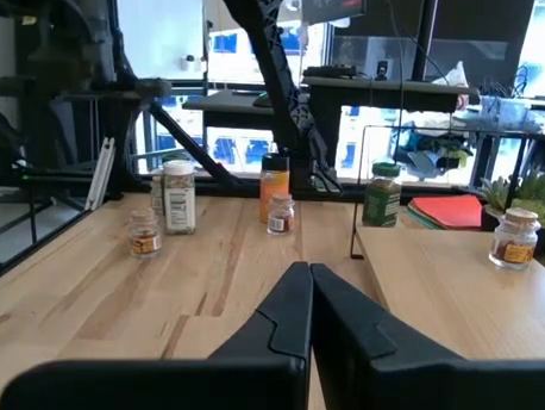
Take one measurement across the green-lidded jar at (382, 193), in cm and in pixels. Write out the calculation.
Real size: about 5.5 cm
Opposite edges: (365, 191), (400, 196)
Apparent size = sqrt((400 - 365)^2 + (196 - 191)^2) = 35 px
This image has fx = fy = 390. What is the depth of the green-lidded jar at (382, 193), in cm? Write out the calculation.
Depth = focal length * real size / apparent size = 390 * 5.5 / 35 = 61.3 cm
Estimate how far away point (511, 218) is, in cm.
41.9
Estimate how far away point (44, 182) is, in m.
0.795
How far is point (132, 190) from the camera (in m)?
0.780
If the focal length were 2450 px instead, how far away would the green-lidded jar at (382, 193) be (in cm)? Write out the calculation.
Depth = focal length * real size / apparent size = 2450 * 5.5 / 35 = 385.0 cm
